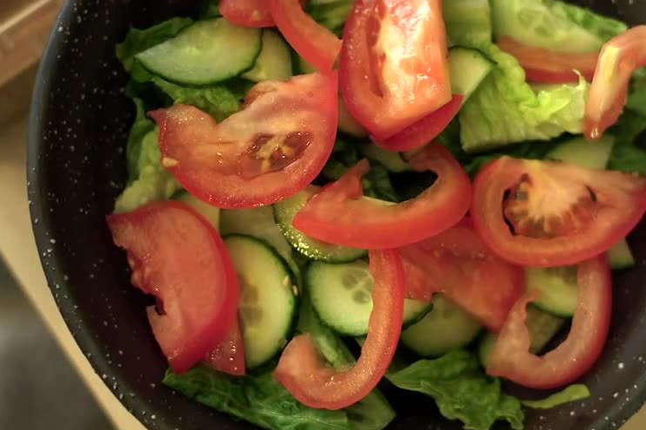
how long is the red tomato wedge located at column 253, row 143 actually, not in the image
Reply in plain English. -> Looks like 6.3 cm.
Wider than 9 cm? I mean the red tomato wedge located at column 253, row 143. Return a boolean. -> False
